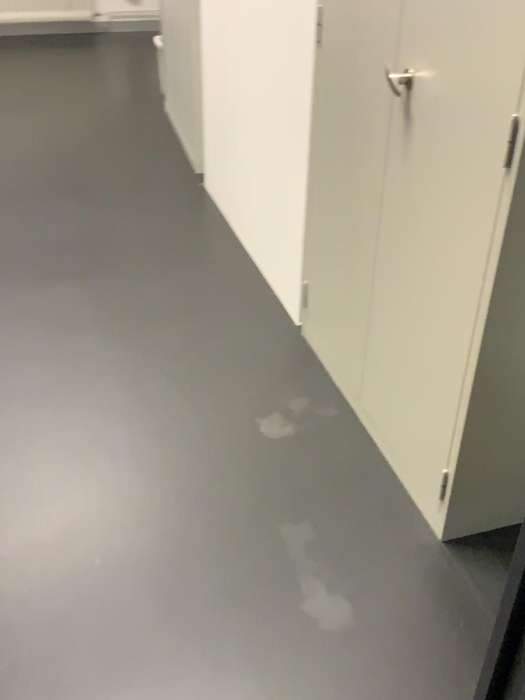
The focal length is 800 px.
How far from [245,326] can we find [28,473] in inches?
36.4

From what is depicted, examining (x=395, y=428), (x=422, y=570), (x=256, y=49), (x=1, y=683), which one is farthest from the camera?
(x=256, y=49)

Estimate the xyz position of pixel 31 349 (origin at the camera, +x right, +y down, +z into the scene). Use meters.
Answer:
(-0.73, 0.00, 2.58)

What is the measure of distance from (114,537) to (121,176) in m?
2.33

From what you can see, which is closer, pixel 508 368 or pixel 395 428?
pixel 508 368

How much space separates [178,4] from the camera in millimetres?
3754

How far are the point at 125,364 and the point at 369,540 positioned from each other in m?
1.01

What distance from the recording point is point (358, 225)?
6.62ft

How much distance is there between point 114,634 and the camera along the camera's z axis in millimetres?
1657

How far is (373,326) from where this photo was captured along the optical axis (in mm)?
2009

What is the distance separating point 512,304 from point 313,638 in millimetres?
800

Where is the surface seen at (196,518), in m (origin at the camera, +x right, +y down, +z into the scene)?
(-0.16, 0.41, 1.95)

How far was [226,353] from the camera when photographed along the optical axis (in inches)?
102

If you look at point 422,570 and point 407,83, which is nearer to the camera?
point 407,83

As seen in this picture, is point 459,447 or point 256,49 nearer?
point 459,447

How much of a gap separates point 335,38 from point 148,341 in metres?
1.12

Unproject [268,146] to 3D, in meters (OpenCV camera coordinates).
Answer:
(0.02, -0.66, 2.65)

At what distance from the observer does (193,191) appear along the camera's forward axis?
12.1 feet

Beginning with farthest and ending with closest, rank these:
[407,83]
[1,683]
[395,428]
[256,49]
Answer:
1. [256,49]
2. [395,428]
3. [407,83]
4. [1,683]

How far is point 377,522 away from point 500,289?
2.26ft

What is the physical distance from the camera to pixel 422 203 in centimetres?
170

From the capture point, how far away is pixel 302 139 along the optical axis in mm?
2339

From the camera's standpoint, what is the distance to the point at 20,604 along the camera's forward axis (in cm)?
172
